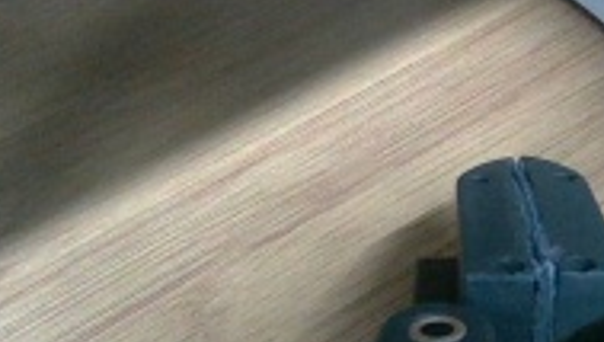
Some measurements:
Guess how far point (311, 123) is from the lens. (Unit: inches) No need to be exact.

5 inches

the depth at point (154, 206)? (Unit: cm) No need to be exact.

14 centimetres

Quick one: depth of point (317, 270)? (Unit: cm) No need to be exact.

12 centimetres

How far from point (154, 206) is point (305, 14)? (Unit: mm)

52 millimetres

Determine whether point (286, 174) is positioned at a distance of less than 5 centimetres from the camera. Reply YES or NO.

NO

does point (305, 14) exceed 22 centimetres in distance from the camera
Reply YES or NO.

NO

